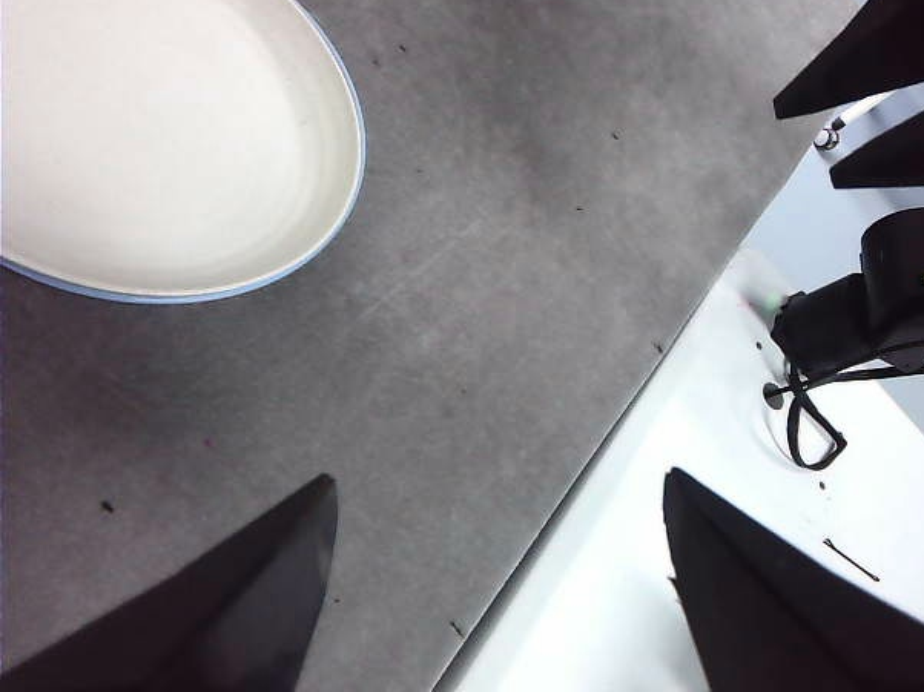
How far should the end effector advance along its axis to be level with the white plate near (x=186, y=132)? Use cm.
Around 22.4 centimeters forward.
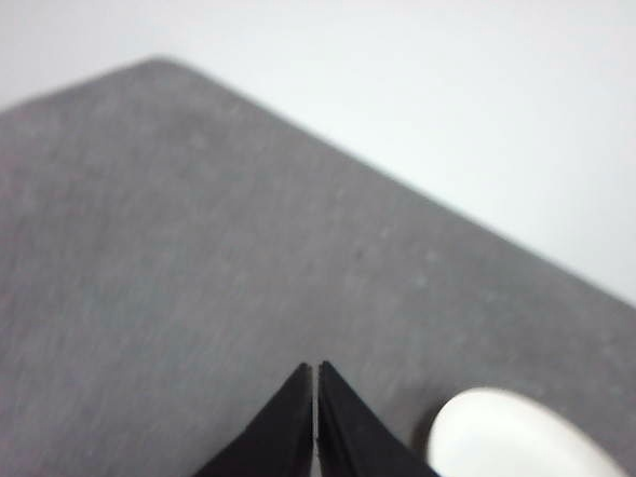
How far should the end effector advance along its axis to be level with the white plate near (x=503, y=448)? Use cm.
Around 18.4 centimeters forward.
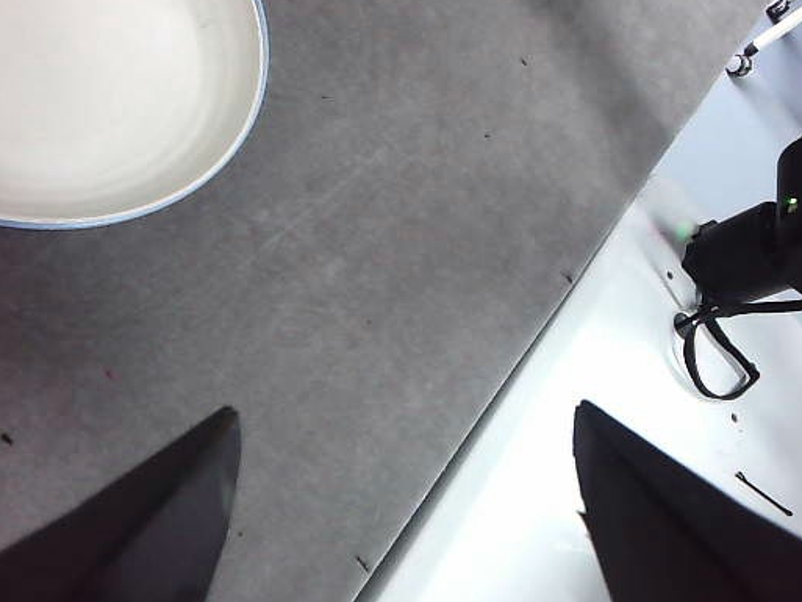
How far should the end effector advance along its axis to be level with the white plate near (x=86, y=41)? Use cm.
Around 21.8 centimeters forward.
